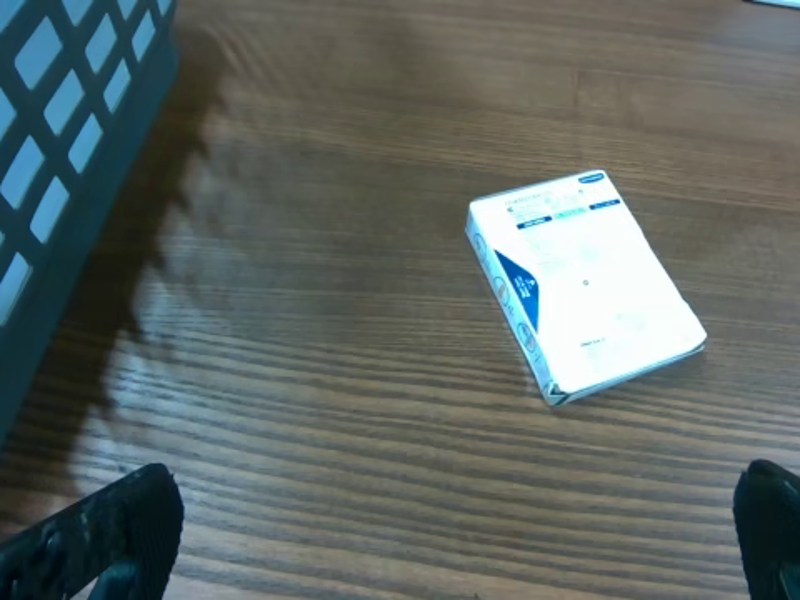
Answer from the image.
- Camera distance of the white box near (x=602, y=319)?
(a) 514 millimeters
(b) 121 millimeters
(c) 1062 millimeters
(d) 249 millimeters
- d
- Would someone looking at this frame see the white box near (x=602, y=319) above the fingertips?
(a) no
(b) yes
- b
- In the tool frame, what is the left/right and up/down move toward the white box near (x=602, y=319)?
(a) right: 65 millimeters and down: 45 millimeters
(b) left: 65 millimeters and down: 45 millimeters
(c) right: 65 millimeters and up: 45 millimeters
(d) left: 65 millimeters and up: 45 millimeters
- a
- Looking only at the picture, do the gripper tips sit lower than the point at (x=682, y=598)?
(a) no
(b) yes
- a
